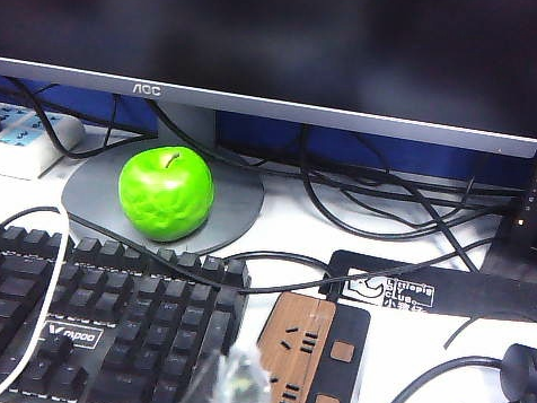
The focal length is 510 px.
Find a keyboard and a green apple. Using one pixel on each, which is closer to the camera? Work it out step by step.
Keyboard: pixel (128, 332), depth ≈ 33.8 cm
Green apple: pixel (166, 182), depth ≈ 41.5 cm
Depths: 33.8 < 41.5
Closer: keyboard
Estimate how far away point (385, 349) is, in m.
0.383
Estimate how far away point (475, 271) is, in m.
0.450
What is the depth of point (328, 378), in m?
0.322
